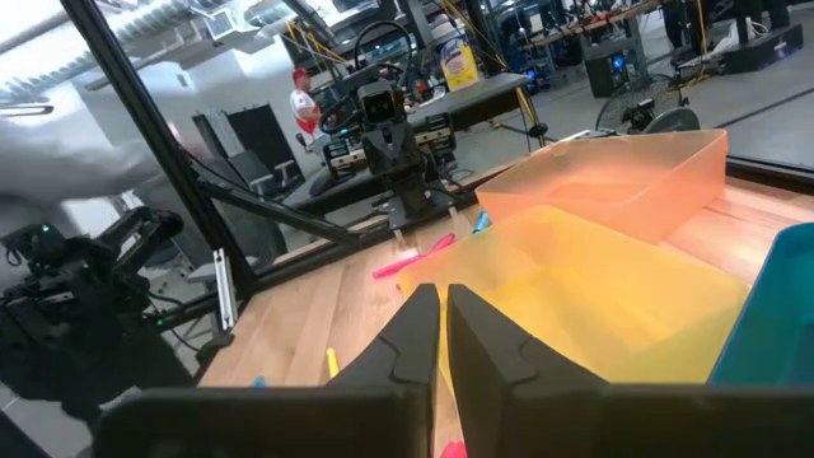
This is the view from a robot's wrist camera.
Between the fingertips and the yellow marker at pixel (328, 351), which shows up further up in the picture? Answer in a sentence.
In the picture, the fingertips appear further up.
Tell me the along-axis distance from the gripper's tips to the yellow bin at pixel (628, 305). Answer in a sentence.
Moving straight along its axis, the tool tip reaches the level of the yellow bin at pixel (628, 305) after 21.7 centimetres.
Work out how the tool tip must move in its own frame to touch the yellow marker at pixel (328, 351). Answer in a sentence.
The hand-frame displacement from the fingertips to the yellow marker at pixel (328, 351) is 10.0 centimetres to the left, 24.7 centimetres down and 30.8 centimetres forward.
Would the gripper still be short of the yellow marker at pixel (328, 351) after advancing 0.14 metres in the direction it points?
yep
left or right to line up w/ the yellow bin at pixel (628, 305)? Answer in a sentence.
Relative to the end effector, the yellow bin at pixel (628, 305) falls on the right.
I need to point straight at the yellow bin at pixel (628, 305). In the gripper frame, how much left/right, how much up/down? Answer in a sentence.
In the tool frame, pointing the fingers straight at the yellow bin at pixel (628, 305) calls for a shift of 18.6 centimetres to the right and 13.1 centimetres down.
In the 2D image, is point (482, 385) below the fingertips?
Yep.
